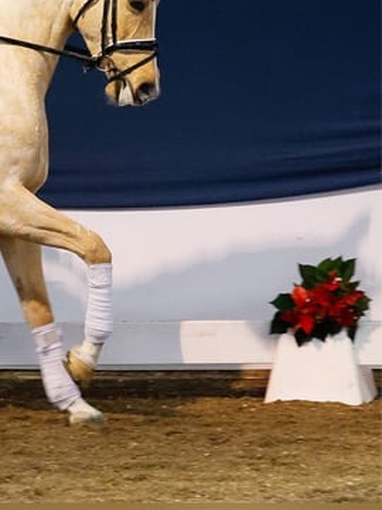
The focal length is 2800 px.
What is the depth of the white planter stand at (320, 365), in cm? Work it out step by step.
Endpoints: (266, 386), (376, 390)
True size ≈ 39.3 cm
Size in pixels = √((376 − 266)² + (390 − 386)²) = 110 px
Distance from the camera = focal length × true size / size in pixels = 2800 × 39.3 / 110 = 1000.4 cm
